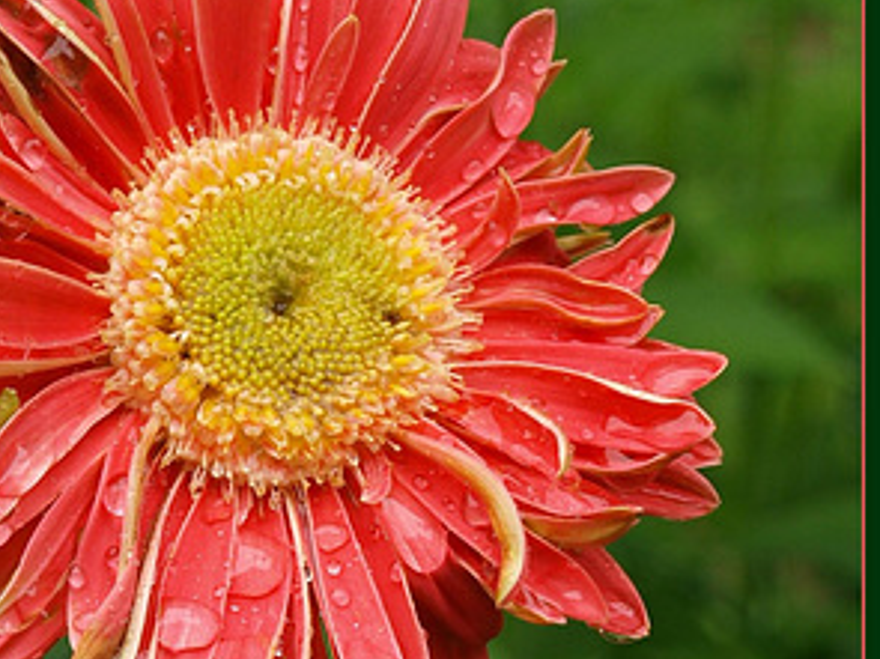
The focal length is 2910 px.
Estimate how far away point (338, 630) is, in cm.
26.9
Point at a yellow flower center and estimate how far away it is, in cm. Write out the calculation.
Position in the image: (278, 305)
Edge pixels: (123, 204), (434, 401)
Span in pixels = sqrt((434 - 123)**2 + (401 - 204)**2) = 368 px
Real span ~ 3.6 cm
Distance = focal length * real span / span in pixels = 2910 * 3.6 / 368 = 28.5 cm
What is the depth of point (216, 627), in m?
0.268
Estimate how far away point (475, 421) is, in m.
0.282
